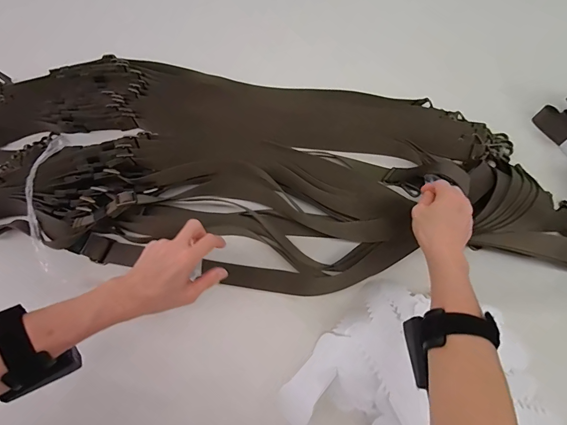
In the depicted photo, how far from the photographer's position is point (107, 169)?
1.664ft

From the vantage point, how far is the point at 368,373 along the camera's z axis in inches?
17.00

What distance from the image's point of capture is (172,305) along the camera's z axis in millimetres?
365

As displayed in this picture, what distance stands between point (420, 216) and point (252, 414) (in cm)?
34.9

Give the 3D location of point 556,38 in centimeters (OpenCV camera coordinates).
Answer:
(71.4, -45.9, 90.9)

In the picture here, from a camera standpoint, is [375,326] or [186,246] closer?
[186,246]

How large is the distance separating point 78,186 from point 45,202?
0.054 metres

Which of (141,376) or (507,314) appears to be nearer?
(141,376)

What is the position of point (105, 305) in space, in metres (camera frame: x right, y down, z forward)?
(-0.177, 0.092, 0.322)

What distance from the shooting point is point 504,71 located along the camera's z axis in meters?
0.957

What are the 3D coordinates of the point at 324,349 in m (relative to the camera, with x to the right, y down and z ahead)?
(0.053, 0.179, 0.448)

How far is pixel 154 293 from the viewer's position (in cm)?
34.4

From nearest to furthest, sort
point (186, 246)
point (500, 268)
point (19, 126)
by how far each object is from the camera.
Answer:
point (186, 246)
point (500, 268)
point (19, 126)

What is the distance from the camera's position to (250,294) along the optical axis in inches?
20.04

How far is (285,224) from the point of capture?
21.93 inches

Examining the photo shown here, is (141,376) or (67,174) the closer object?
(141,376)

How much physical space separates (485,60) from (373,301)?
33.72 inches

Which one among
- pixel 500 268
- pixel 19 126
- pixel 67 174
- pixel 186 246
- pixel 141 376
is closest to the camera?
pixel 186 246

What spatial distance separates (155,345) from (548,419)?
522mm

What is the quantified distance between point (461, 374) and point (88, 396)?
1.457 feet

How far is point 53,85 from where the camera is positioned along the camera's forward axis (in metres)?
0.656

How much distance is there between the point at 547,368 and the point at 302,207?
1.331 feet

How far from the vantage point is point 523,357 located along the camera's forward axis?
0.488m
